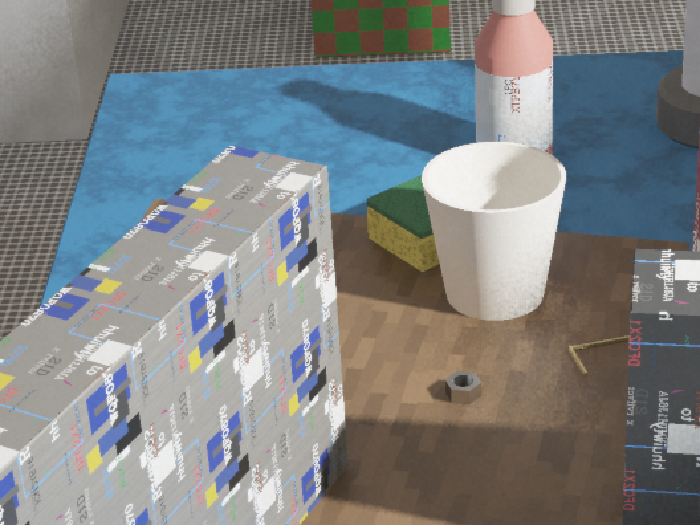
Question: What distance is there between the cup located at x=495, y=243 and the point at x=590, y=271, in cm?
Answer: They're about 11.2 cm apart.

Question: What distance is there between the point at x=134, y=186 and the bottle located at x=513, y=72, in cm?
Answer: They're about 29.2 cm apart.

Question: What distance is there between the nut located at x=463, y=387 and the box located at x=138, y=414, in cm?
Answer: They're about 30.9 cm apart.

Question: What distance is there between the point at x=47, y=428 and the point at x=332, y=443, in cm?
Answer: They're about 28.3 cm apart.

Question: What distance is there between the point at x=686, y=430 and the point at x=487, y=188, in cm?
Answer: They're about 31.5 cm apart.

